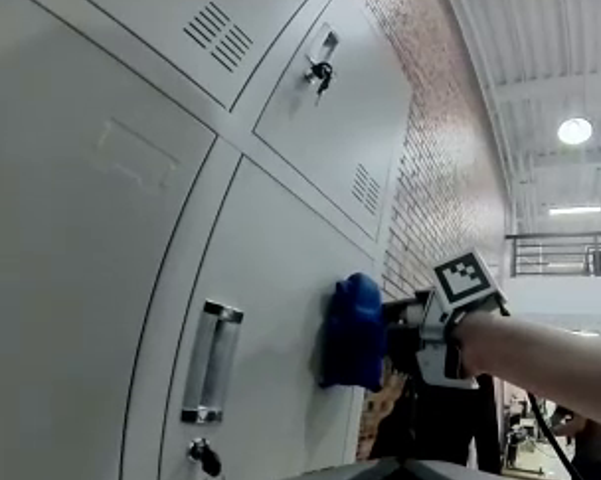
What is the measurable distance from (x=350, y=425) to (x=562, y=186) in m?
5.444

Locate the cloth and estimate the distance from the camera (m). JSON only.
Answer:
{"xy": [354, 334], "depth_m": 0.340}

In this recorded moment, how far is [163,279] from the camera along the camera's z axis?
0.806 feet

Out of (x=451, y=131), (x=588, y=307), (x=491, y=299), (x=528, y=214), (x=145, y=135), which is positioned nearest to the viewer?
(x=145, y=135)

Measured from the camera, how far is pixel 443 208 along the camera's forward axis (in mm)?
2028

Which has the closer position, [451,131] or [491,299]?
[491,299]

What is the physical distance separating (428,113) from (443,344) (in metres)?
2.107

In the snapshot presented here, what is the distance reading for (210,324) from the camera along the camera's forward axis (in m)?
0.266

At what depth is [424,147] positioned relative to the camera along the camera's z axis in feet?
6.162

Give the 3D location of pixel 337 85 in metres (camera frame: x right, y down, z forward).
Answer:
(0.044, -0.236, 0.455)

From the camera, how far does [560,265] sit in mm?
3516

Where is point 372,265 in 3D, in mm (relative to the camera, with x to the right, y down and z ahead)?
(113, 39, 470)

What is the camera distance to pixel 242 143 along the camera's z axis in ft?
1.055

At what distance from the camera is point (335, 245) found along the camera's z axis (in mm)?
408

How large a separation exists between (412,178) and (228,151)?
1.571m

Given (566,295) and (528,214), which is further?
(528,214)

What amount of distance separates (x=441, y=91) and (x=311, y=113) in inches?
96.76

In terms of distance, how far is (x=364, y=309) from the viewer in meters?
0.343
